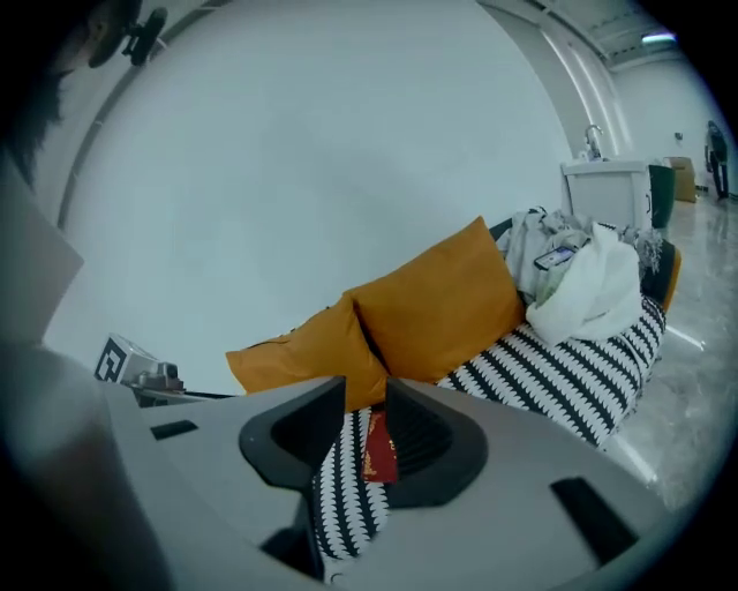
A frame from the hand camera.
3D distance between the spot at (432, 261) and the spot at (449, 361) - 30.9 centimeters
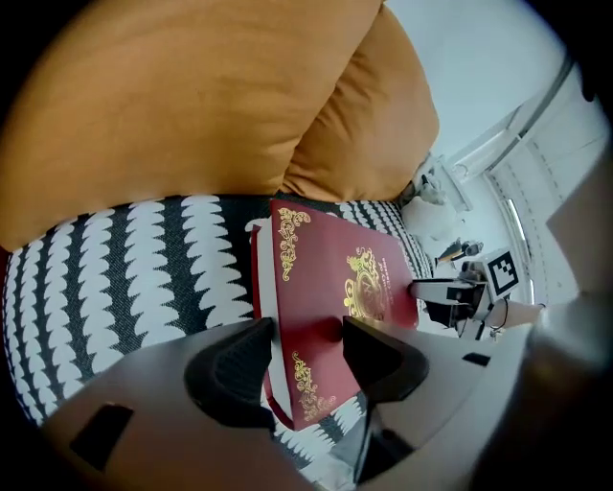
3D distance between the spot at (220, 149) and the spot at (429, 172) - 87.4 centimeters
